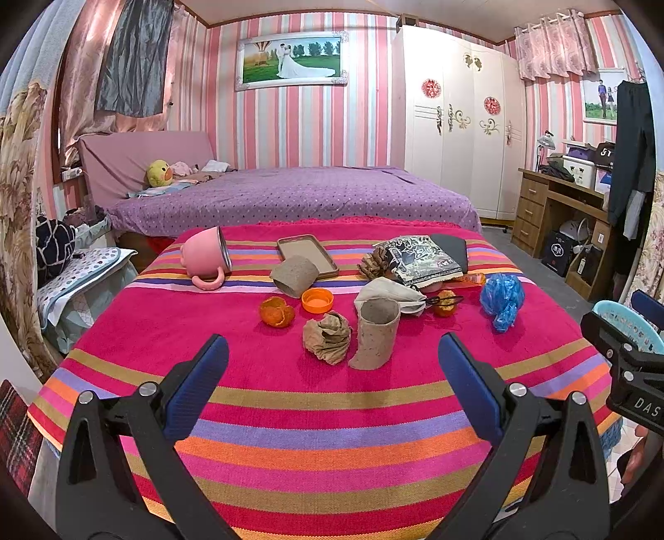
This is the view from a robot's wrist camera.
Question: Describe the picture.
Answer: A black gripper reaches toward assorted small items on a brightly striped cloth in a bedroom.

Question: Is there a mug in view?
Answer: Yes, there is a mug.

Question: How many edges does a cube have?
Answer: Twelve edges

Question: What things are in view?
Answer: Mug, tray, cardboard tube, crumpled paper, blue plastic bag, bed, wardrobe, desk

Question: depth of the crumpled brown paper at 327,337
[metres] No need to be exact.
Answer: 0.23

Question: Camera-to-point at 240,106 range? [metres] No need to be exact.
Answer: 2.55

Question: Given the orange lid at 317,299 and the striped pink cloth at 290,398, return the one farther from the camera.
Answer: orange lid

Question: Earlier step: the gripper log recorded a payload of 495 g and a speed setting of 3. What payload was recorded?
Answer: The recorded payload was 495 g.

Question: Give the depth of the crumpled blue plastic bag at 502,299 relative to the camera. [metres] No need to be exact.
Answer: 0.26

